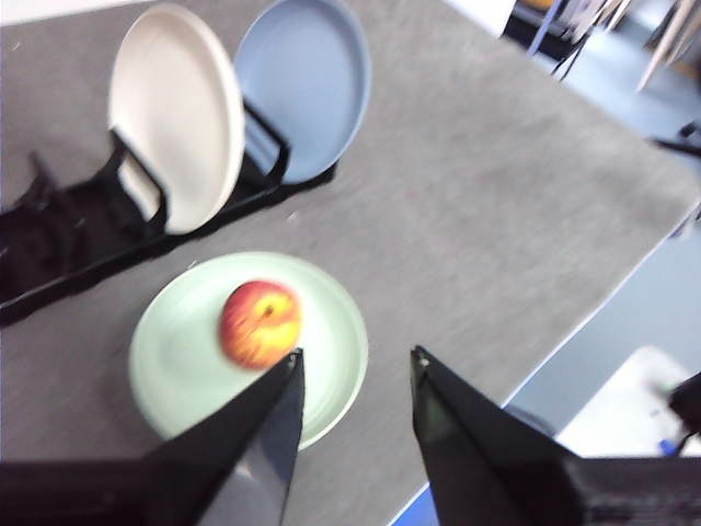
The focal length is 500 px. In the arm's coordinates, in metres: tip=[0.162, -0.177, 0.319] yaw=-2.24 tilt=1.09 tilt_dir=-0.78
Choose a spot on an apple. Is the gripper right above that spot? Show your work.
Apple: at (260, 322)
Going straight down, the gripper lands: below the picture
Error right in the picture ≈ -0.034 m
Error up in the picture ≈ 0.174 m
Picture right, in the arm's axes = (cos(yaw), sin(yaw)) = (cos(-2.24), sin(-2.24)) = (-0.620, -0.784)
Picture up, in the arm's axes = (-sin(yaw), cos(yaw)) = (0.784, -0.620)
Move = error right * picture right + error up * picture up = -0.034 * (-0.620, -0.784) + 0.174 * (0.784, -0.620) = (0.157, -0.081) m
Target = tip + move = (0.162, -0.177) + (0.157, -0.081) = (0.319, -0.258) m
Length of the move = sqrt(0.157^2 + (-0.081)^2) = 0.177 m
Lined up (within 0.02 m)? 0.177 >= 0.02, so no
